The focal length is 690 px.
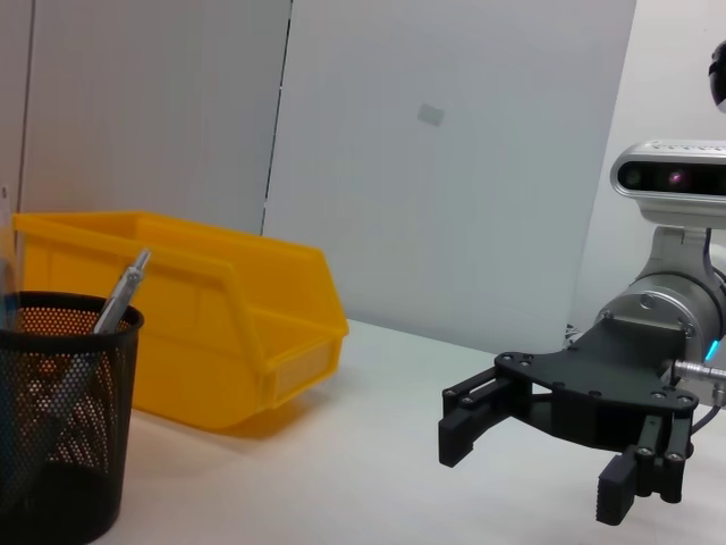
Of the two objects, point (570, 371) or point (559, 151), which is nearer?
point (570, 371)

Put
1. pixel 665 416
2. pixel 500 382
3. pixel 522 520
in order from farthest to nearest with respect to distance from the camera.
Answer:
pixel 522 520 → pixel 500 382 → pixel 665 416

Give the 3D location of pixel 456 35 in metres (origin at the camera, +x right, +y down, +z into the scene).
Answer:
(0.118, -0.279, 0.808)

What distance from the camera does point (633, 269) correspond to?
238.2 centimetres

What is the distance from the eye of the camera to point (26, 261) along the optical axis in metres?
0.50

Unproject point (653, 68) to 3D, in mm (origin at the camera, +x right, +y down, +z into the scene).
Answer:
(975, -675, 2275)

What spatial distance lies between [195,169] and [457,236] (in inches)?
12.46

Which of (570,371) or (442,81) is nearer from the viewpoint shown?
(570,371)

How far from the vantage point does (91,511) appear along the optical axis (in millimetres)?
333

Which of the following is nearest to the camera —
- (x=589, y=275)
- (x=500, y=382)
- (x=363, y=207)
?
(x=500, y=382)

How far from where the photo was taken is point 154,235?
611 mm

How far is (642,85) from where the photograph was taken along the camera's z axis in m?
2.29

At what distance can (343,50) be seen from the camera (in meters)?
0.85

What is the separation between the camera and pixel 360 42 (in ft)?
2.76

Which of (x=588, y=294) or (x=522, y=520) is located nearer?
(x=522, y=520)

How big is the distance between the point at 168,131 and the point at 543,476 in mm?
460

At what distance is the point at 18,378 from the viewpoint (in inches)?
11.90

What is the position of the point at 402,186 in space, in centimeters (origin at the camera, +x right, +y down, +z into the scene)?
(5.8, -10.9, 84.7)

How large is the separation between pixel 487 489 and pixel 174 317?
235 mm

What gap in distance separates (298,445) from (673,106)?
2198 mm

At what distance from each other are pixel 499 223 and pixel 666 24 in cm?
182.3

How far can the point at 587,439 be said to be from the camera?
309 millimetres

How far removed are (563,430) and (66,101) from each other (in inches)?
17.39
